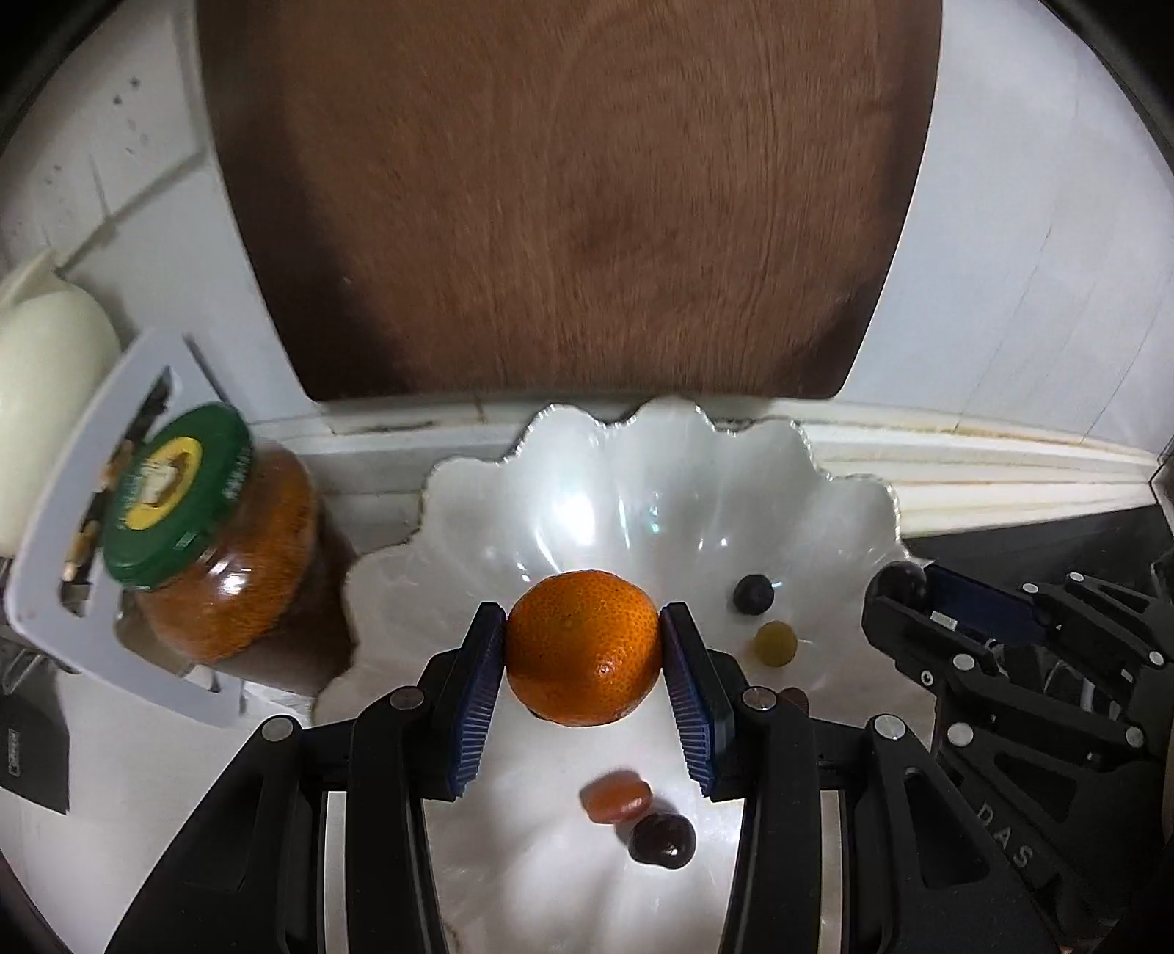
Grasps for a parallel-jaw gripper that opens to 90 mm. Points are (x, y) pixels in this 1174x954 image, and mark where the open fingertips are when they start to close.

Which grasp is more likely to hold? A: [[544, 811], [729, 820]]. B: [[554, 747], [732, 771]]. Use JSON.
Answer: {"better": "A", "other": "misses"}

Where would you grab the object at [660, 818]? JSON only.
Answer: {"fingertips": [[640, 751], [651, 892]]}

